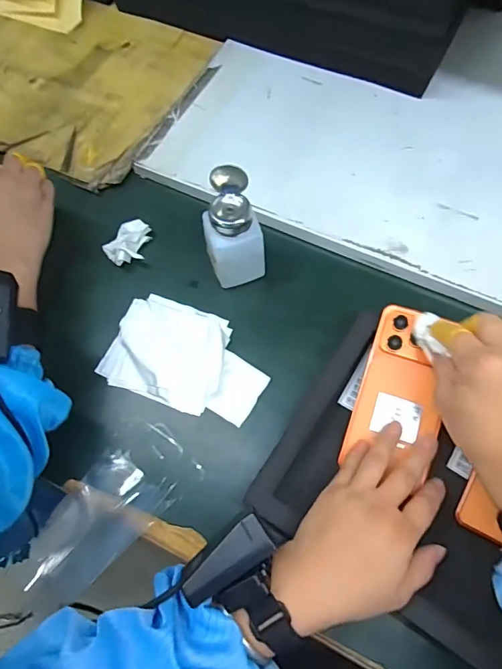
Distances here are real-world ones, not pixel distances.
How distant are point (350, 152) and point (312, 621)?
0.47 m

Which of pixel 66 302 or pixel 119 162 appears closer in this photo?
pixel 66 302

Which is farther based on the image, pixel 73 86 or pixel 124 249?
pixel 73 86

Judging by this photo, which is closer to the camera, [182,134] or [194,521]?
[194,521]

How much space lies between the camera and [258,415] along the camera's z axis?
0.43 metres

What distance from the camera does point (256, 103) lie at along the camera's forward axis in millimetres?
541

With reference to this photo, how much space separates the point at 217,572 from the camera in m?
0.29

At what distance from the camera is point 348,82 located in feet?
1.80

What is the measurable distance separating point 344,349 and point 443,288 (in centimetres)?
12.4

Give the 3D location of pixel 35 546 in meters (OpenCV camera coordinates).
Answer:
(-0.187, 0.184, 0.382)

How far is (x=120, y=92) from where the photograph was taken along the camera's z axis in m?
0.56

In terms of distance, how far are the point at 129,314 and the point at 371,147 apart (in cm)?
33.8

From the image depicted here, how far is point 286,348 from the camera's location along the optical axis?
448 mm

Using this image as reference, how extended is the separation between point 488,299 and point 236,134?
1.105 ft

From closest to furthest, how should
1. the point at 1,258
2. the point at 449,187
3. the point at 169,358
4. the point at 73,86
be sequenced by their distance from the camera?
the point at 1,258 < the point at 169,358 < the point at 449,187 < the point at 73,86

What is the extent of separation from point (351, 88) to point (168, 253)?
0.31 metres

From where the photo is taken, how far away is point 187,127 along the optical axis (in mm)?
530

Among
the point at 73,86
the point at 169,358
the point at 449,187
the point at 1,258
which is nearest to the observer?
the point at 1,258

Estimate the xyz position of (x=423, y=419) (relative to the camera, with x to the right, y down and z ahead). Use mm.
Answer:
(153, 76, 392)

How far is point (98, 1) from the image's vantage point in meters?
0.60

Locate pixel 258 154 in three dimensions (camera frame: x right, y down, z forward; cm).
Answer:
(0.9, -21.2, 51.8)

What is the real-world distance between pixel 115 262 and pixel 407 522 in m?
0.37

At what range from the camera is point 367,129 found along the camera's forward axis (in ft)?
1.72
